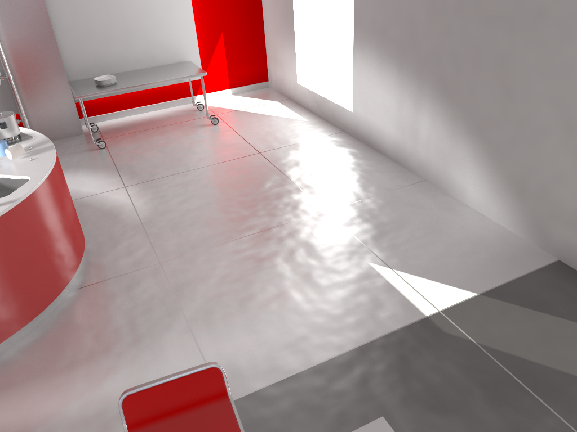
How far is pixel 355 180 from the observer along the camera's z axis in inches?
193

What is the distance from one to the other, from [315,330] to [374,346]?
15.2 inches

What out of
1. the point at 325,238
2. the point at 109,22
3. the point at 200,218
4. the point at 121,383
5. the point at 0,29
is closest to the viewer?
the point at 121,383

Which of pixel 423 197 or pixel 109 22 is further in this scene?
pixel 109 22

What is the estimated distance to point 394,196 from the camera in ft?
15.1

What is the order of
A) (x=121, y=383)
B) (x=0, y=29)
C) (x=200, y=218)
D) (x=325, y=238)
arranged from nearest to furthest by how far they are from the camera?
(x=121, y=383), (x=325, y=238), (x=200, y=218), (x=0, y=29)

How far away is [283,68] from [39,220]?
4.62 m

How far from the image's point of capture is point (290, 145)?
5737mm

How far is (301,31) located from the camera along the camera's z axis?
648 cm

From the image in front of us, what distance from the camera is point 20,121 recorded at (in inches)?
252

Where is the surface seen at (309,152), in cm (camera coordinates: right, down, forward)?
(23, -70, 554)

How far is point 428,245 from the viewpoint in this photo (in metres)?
3.91

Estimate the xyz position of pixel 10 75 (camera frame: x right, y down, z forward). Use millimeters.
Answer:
(-3104, -1575, 5577)

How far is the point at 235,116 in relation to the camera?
6681mm

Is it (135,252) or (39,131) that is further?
(39,131)

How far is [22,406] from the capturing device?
283 centimetres

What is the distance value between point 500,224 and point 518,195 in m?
0.34

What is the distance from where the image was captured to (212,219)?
14.6ft

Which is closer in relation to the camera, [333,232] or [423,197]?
[333,232]

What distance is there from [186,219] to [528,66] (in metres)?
2.97

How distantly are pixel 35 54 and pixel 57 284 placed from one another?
3584 mm

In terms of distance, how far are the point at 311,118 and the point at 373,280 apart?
3.33 meters

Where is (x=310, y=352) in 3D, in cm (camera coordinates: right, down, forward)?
(14, 83, 304)
